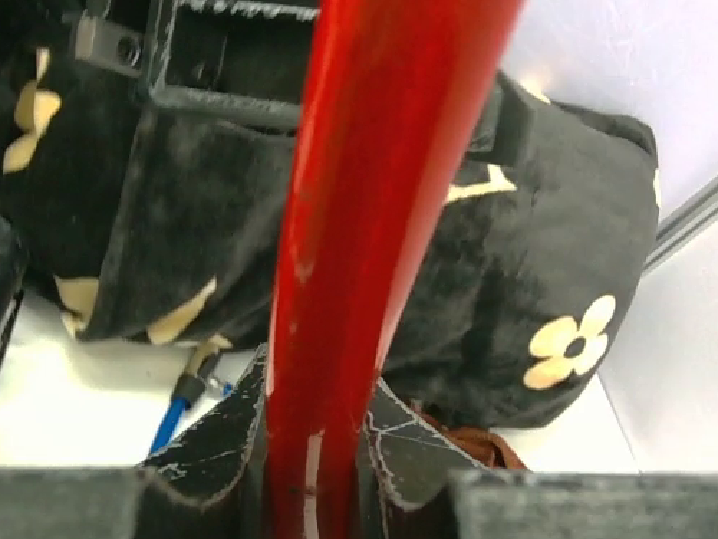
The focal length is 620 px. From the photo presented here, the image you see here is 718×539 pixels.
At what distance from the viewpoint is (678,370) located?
784 mm

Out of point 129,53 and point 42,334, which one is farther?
point 42,334

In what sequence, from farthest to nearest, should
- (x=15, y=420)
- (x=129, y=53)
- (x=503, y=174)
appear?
1. (x=503, y=174)
2. (x=15, y=420)
3. (x=129, y=53)

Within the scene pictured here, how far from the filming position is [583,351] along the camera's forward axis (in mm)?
595

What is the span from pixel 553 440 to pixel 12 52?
655 mm

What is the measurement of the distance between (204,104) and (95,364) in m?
0.388

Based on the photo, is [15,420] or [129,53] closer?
[129,53]

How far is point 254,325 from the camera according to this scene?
19.73 inches

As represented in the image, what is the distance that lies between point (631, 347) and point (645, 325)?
3.4 cm

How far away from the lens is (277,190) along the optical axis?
0.436 m

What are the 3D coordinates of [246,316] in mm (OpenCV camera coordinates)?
(-90, 38, 487)

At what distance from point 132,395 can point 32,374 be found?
0.075 m

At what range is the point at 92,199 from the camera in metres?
0.423

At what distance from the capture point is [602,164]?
586mm

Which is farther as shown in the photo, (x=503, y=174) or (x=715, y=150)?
(x=715, y=150)

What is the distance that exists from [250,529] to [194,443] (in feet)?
0.059

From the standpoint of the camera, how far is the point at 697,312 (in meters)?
0.788

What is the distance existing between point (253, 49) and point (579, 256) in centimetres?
46.3

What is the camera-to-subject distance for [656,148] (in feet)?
2.457

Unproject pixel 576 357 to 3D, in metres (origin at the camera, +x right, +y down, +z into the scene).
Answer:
(0.204, 0.083, 0.595)

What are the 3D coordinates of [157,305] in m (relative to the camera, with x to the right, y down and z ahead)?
(-0.143, 0.026, 0.431)

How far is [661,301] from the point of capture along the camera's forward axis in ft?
2.733

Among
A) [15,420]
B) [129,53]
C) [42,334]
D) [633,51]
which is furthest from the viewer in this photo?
[633,51]
